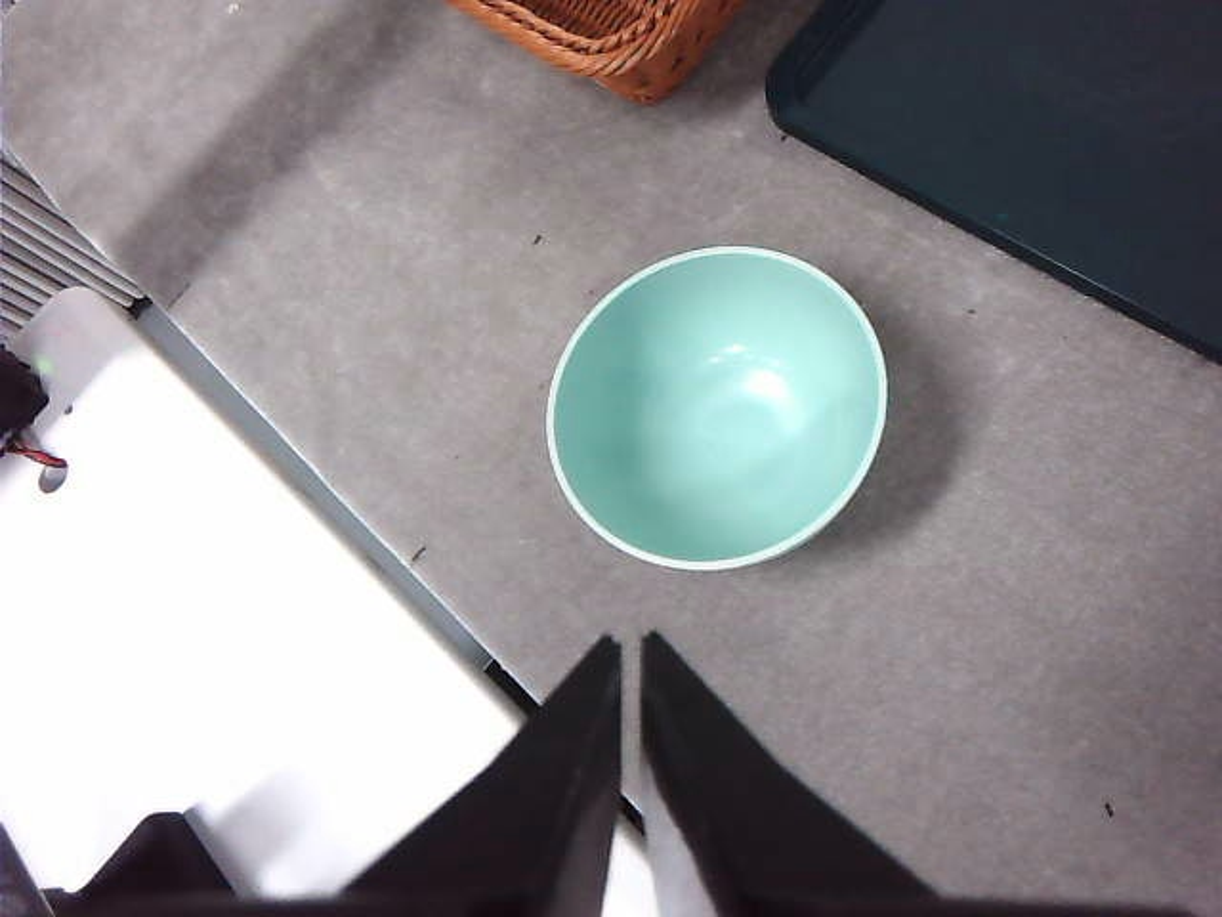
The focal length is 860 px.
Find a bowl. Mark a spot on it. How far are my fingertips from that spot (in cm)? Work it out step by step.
Where the fingertips would meet: pixel (633, 662), depth ≈ 12.3 cm
Bowl: pixel (716, 405), depth ≈ 35.6 cm
Ahead = object depth - fingertip depth = 35.6 - 12.3 = 23.3 cm
Right of the fingertips ≈ 3.7 cm
Down from the fingertips ≈ -5.0 cm
Total distance = √(ahead² + right² + down²) = √(23.3² + 3.7² + (-5.0)²) = 24.1 cm
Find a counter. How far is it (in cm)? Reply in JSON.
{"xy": [993, 631], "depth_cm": 29.8}
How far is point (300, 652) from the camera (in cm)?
37.9
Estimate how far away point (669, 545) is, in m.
0.31
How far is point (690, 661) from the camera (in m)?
0.33
